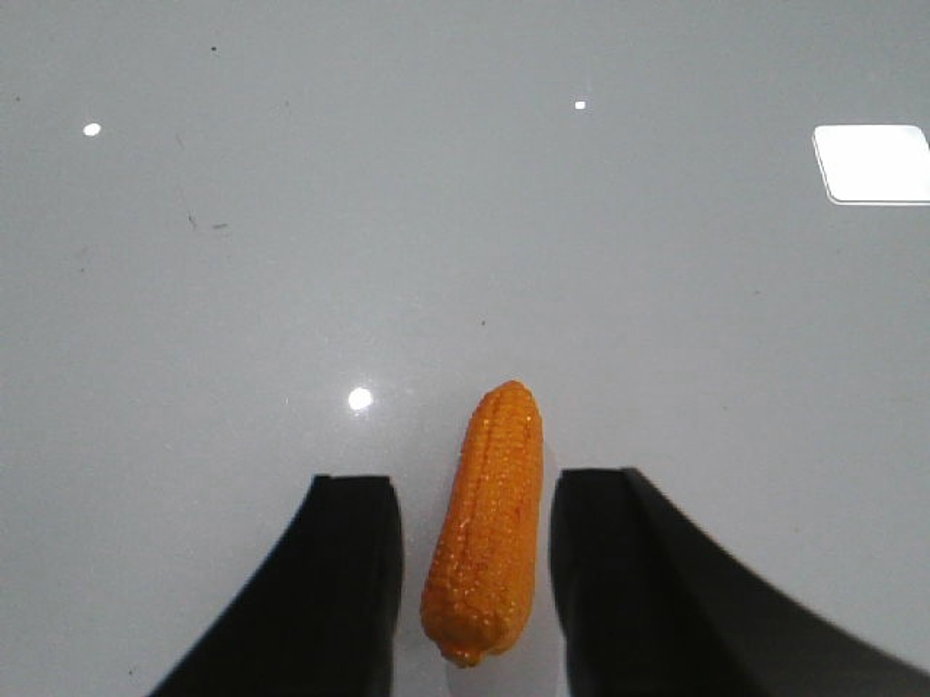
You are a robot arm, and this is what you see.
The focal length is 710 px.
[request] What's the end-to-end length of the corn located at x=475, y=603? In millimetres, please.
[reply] Approx. 129 millimetres
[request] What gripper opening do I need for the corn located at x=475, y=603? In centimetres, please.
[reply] Approx. 4 centimetres
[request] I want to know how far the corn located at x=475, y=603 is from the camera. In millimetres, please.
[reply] Approx. 279 millimetres
